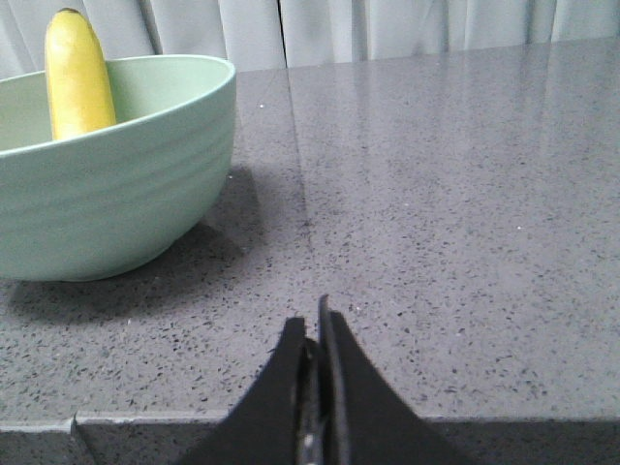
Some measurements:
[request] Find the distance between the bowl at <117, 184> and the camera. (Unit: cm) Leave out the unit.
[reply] 20.9
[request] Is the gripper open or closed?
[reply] It looks closed.
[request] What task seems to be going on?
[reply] The robot seems to be putting a yellow object into a green bowl or taking it out.
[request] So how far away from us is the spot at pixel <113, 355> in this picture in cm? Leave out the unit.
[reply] 22.2
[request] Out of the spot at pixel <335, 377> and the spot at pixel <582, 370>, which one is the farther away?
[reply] spot at pixel <582, 370>
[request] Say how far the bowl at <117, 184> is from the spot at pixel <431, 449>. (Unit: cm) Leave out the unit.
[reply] 18.2
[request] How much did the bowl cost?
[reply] Can't tell from the photo.
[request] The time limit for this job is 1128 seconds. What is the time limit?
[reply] The time limit is 1128 seconds.
